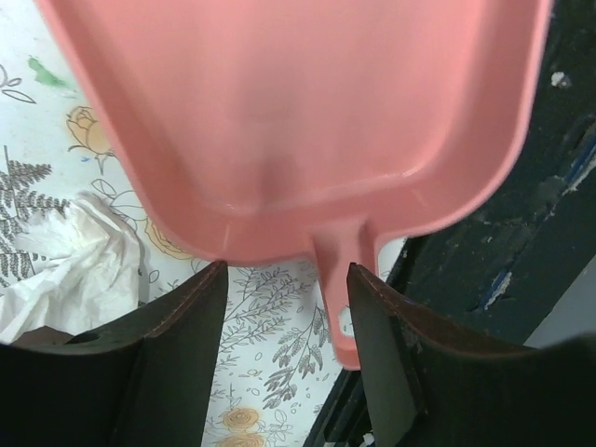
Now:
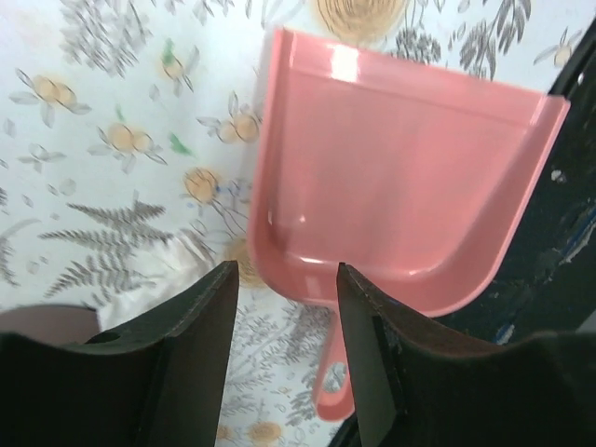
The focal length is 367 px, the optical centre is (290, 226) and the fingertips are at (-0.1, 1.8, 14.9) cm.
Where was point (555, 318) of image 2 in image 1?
[559, 258]
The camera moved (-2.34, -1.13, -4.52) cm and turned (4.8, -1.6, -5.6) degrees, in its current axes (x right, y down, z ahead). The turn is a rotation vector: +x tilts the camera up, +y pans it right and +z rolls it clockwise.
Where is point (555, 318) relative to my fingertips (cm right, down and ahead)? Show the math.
Same point in image 1: (559, 258)
Lens distortion: small, but the point shifts too little to triangulate reliably
Depth: about 26.4 cm
Right of the camera: about 19.4 cm
Down from the camera: about 6.7 cm
Offset = (right, down, depth) - fingertips = (19.4, 6.7, 26.4) - (-0.1, 1.8, 14.9) = (19.5, 4.9, 11.5) cm
Between the fingers? no
